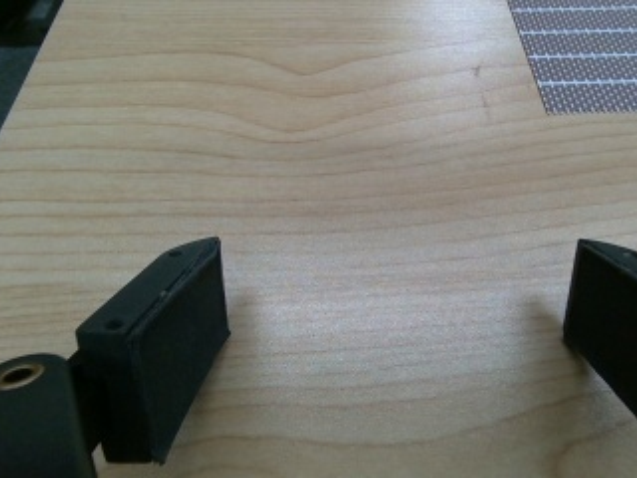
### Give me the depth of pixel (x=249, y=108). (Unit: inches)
5.5 in.

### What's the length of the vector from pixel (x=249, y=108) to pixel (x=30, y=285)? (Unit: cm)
7.7 cm.

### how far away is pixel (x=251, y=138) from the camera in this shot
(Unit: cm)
13.3 cm.

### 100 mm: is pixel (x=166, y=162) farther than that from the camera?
Yes.

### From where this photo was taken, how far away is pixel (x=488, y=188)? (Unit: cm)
11.8 cm.

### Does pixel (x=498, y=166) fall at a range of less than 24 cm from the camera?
Yes.

